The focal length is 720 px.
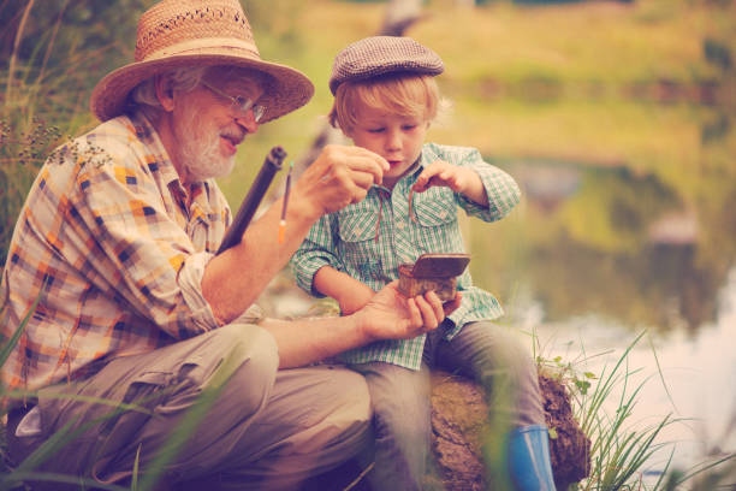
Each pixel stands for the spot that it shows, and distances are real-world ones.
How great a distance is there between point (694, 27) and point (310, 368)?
27638 millimetres

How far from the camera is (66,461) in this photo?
2.05 meters

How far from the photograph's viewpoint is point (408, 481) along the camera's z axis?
2145 mm

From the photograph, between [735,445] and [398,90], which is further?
[398,90]

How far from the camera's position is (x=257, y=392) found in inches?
79.3

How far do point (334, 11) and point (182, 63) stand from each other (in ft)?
88.2

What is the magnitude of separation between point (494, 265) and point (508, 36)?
25615mm

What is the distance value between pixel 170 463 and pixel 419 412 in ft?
2.50

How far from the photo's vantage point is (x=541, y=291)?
6.80m

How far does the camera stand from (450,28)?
26.0 metres

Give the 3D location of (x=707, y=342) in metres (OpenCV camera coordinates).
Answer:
(2.54, 0.72, 5.35)

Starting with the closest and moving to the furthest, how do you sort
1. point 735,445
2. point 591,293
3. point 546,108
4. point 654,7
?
point 735,445
point 591,293
point 546,108
point 654,7

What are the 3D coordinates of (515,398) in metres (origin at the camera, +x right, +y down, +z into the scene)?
(0.47, 0.49, 2.27)

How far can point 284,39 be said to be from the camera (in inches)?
493

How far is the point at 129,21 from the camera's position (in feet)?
16.3

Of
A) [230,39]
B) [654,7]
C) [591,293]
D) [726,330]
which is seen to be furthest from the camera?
[654,7]

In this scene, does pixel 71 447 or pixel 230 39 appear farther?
pixel 230 39

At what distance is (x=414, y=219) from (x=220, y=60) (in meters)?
0.86

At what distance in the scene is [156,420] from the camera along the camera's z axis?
2.01 m

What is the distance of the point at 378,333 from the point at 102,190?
95 cm

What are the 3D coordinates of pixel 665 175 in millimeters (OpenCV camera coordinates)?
(5131, -1213, 12328)

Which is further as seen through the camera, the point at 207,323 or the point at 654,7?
the point at 654,7

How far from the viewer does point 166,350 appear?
2.08m
